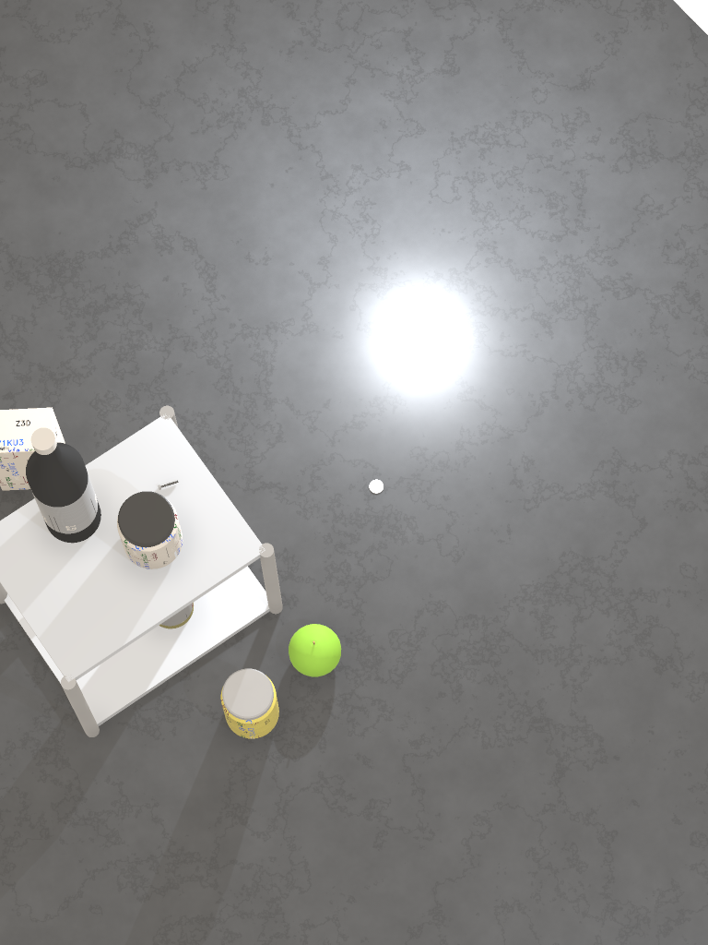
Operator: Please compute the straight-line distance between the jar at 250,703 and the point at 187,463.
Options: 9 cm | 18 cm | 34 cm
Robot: 34 cm
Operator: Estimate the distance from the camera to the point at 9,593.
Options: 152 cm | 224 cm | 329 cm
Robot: 329 cm
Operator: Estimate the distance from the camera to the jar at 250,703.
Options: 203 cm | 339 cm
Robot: 339 cm
